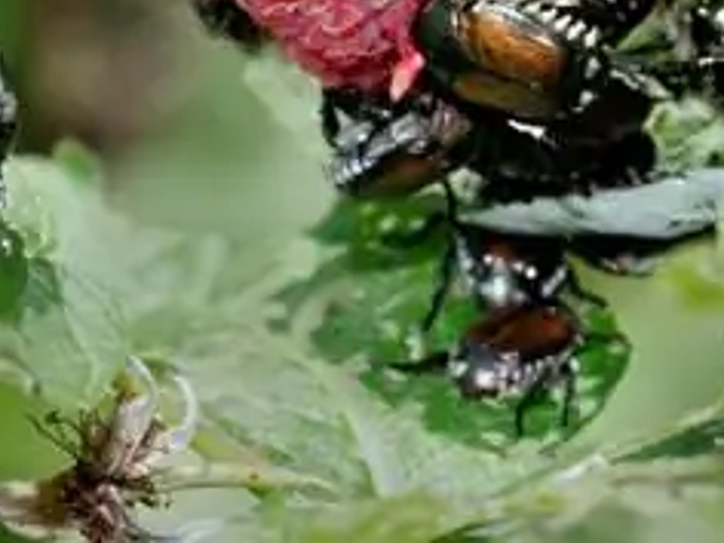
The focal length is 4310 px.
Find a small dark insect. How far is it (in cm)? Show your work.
Pixel: (513, 357)
Opposite edges: (388, 366), (584, 342)
Span in the image = sqrt((584 - 388)**2 + (366 - 342)**2) = 197 px
Real span ~ 1.1 cm
Depth = focal length * real span / span in the image = 4310 * 1.1 / 197 = 24.1 cm
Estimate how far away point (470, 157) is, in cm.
24.0
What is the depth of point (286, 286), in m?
0.260
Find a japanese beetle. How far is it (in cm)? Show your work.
Pixel: (523, 50)
Opposite edges: (415, 44), (645, 84)
Span in the image = sqrt((645 - 415)**2 + (84 - 44)**2) = 233 px
Real span ~ 1.2 cm
Depth = focal length * real span / span in the image = 4310 * 1.2 / 233 = 22.2 cm
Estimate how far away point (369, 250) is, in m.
0.263
